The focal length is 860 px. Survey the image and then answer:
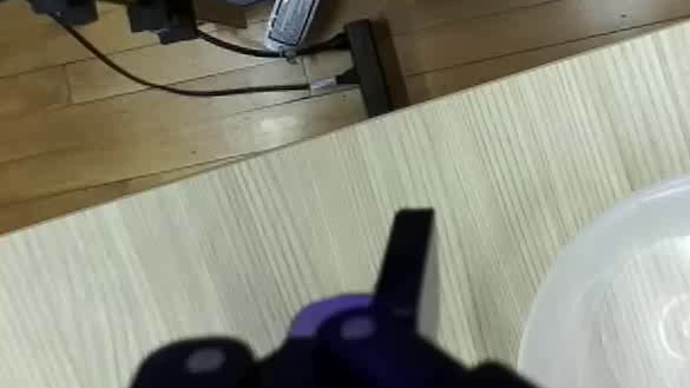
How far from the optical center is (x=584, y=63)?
448mm

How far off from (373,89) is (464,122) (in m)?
0.703

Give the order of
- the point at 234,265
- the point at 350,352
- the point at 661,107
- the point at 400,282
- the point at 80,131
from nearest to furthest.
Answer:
the point at 350,352, the point at 400,282, the point at 661,107, the point at 234,265, the point at 80,131

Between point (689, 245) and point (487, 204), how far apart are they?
11.4cm

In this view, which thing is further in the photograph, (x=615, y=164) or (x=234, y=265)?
(x=234, y=265)

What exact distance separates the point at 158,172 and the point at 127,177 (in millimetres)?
46

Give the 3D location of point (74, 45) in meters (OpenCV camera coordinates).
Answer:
(-0.374, -0.213, 1.302)

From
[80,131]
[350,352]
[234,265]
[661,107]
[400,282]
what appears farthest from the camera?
[80,131]

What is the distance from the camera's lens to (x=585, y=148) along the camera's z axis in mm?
456

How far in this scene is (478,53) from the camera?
1.183 metres

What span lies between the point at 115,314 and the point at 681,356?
319 millimetres

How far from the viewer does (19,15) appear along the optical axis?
1.310 meters

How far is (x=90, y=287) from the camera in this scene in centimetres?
52.3

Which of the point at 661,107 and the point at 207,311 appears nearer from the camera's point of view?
the point at 661,107

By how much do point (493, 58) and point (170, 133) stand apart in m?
0.475

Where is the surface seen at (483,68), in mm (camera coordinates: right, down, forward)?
(192, -175, 1186)

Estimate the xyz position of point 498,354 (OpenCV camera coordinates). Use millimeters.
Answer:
(86, 91, 484)

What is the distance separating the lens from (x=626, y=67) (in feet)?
1.458

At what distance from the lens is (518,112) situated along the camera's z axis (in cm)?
46.0

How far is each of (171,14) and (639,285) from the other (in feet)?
1.016

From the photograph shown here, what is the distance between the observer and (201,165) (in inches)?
51.17

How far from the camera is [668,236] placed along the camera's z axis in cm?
45.4

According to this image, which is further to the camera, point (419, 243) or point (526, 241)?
point (526, 241)
